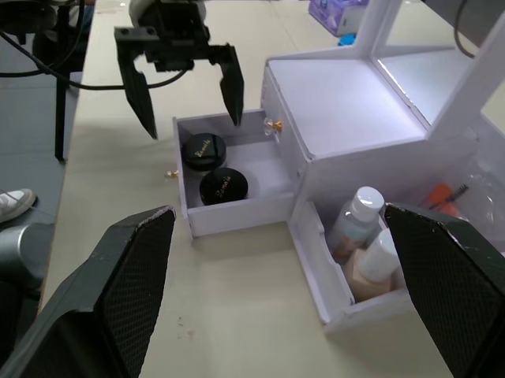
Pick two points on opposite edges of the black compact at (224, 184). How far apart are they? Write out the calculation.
Physical size ≈ 5.1 cm
Edges: (200, 189), (247, 181)
Size in the image = √((247 - 200)² + (189 - 181)²) = 48 px
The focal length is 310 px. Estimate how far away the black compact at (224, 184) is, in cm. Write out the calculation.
Distance from the camera = focal length · physical size / size in the image = 310 · 5.1 / 48 = 32.9 cm
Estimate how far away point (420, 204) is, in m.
0.328
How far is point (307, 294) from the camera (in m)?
0.310
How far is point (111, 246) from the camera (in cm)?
6.8
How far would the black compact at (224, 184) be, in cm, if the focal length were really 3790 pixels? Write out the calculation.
Distance from the camera = focal length · physical size / size in the image = 3790 · 5.1 / 48 = 402.7 cm
